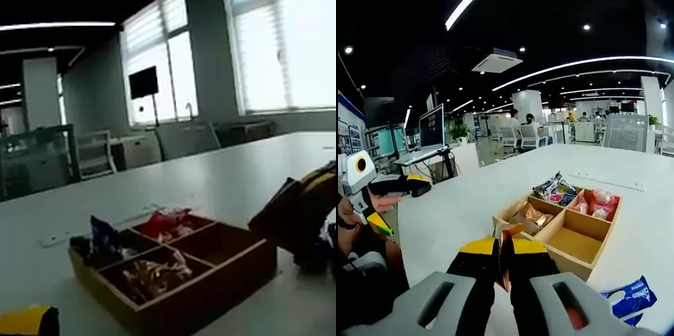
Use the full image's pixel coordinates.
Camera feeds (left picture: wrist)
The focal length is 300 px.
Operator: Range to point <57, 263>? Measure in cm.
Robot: 46.0cm.
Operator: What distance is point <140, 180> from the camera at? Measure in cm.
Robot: 105.3cm.
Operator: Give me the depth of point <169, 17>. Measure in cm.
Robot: 371.2cm.
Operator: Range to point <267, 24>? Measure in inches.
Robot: 101.0in.
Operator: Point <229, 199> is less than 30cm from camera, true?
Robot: No.
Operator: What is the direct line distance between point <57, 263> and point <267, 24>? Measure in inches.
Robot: 112.2in.
